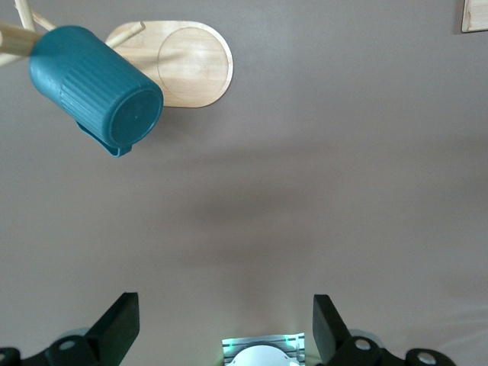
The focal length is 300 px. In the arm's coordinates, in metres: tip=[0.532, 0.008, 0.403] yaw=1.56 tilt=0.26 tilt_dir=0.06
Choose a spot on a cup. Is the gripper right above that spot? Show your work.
Cup: pixel (95, 87)
Spot straight below the gripper: (236, 143)
Gap right in the picture: about -0.116 m
Gap up in the picture: about 0.110 m
Picture right, in the arm's axes = (cos(yaw), sin(yaw)) = (cos(1.56), sin(1.56)) = (0.011, 1.000)
Picture up, in the arm's axes = (-sin(yaw), cos(yaw)) = (-1.000, 0.011)
Move = gap right * picture right + gap up * picture up = -0.116 * (0.011, 1.000) + 0.110 * (-1.000, 0.011) = (-0.111, -0.115) m
Target = tip + move = (0.532, 0.008) + (-0.111, -0.115) = (0.421, -0.107) m
Length of the move = sqrt((-0.111)^2 + (-0.115)^2) = 0.160 m
Lined up (within 0.02 m)? 0.160 >= 0.02, so no
